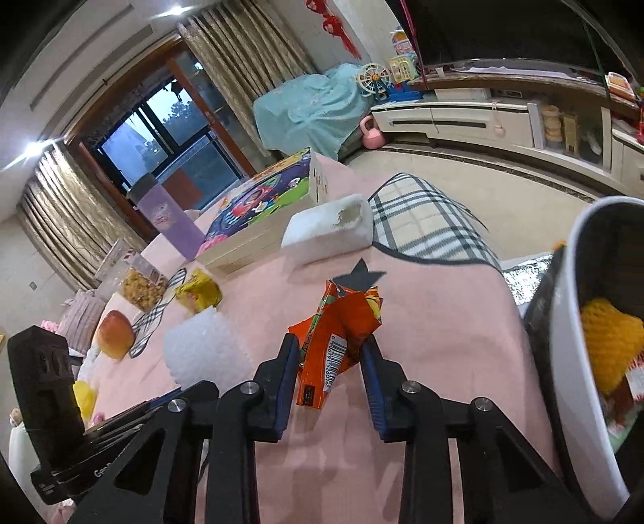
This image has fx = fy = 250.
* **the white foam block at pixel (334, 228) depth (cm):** 19.9
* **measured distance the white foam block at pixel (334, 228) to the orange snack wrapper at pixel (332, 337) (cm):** 11.3
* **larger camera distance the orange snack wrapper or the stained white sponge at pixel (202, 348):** stained white sponge
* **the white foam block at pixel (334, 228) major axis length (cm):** 8.5
